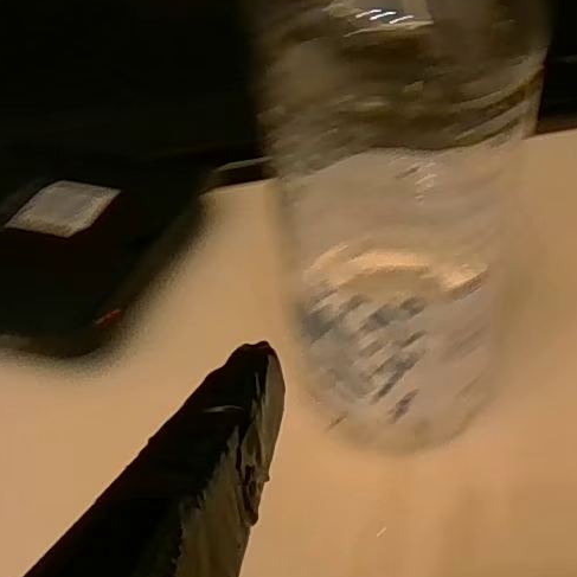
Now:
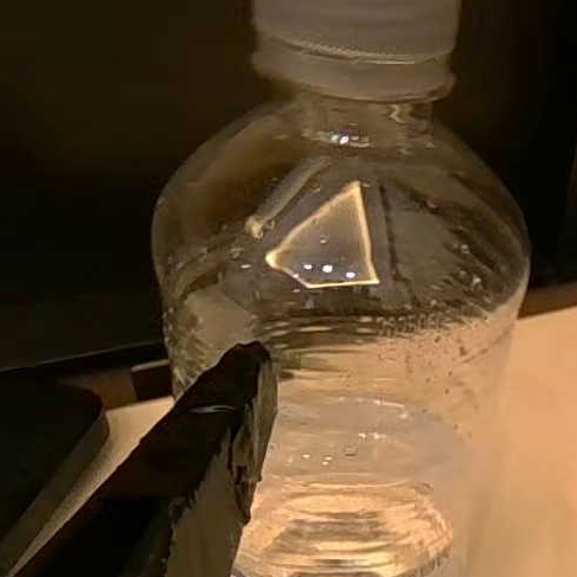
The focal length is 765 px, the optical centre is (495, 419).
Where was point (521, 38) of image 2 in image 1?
out of view
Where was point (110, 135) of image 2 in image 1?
out of view
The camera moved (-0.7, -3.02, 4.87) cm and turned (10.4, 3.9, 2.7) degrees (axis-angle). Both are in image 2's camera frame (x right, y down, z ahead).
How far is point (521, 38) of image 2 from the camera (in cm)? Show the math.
Same point in image 1: out of view, so can't triangulate
Depth ~ 41.5 cm
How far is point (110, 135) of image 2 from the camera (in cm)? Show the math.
Same point in image 1: out of view, so can't triangulate
Depth ~ 37.1 cm
